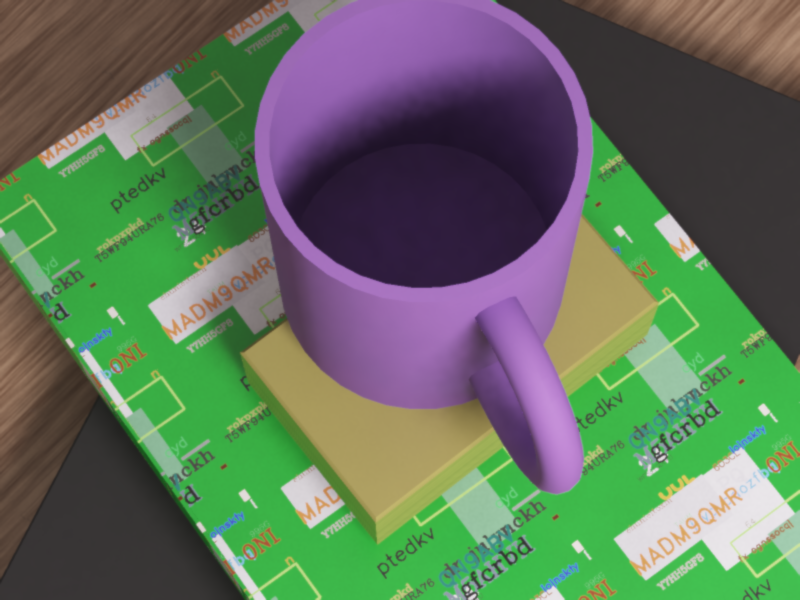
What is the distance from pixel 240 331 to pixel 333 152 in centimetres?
6.1

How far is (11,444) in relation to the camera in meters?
0.591

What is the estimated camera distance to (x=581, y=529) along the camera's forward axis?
1.728 feet

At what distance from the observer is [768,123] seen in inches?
23.21

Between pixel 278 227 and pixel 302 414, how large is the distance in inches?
3.30

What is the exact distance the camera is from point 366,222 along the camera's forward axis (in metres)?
0.517

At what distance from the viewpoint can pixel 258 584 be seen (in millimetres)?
523

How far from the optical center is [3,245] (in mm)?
550

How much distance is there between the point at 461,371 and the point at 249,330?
0.271 feet

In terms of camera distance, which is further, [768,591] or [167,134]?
[167,134]

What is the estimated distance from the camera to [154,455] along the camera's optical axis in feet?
1.749

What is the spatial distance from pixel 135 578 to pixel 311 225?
0.108m

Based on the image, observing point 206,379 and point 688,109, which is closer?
point 206,379

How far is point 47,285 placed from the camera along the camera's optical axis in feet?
1.794

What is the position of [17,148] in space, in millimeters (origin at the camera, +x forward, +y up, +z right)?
(617, 44, -111)

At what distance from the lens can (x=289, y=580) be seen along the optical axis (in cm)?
52.3

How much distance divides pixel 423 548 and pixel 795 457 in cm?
9.6

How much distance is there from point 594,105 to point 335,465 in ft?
0.480

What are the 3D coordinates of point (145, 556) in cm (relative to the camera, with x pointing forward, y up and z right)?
(55.3, -6.7, -6.6)

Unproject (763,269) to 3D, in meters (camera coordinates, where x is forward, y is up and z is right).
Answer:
(0.577, 0.008, 0.099)
